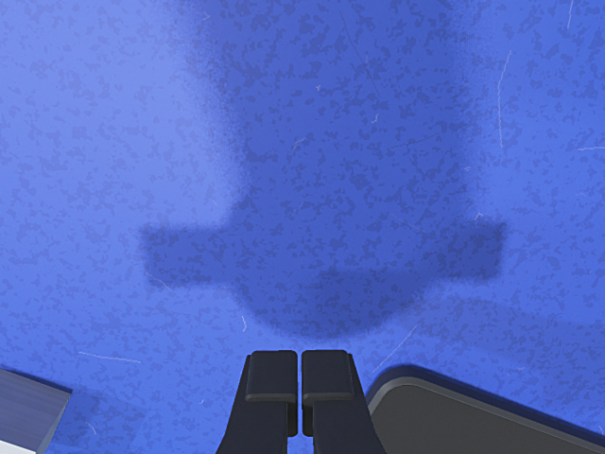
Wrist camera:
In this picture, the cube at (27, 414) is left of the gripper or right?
Left, judging by the image.
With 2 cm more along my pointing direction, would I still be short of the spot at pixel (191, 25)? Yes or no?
Yes
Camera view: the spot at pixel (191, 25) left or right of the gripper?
Hmm, left.
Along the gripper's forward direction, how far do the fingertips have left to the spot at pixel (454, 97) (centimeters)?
The spot at pixel (454, 97): 4 cm.
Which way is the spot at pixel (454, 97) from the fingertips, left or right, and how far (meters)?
From here, 0.04 m right.
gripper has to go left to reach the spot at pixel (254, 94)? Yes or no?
Yes
